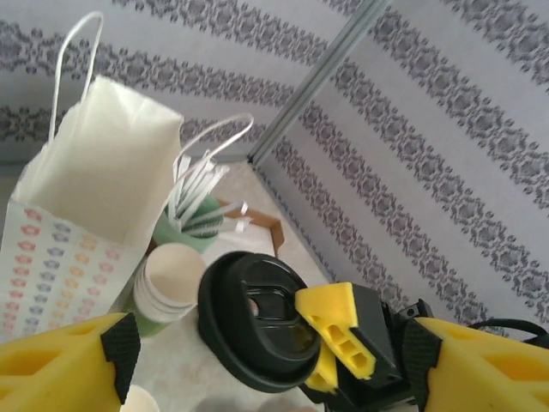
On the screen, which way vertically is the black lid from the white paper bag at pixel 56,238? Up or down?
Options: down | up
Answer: down
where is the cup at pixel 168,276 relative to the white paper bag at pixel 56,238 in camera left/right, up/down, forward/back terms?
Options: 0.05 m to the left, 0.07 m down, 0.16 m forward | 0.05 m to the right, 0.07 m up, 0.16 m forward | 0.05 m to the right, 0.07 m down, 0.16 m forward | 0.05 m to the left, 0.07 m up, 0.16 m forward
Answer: 0.05 m to the right, 0.07 m down, 0.16 m forward
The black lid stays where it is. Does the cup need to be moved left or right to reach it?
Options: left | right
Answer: right
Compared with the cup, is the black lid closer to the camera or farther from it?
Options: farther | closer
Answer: closer
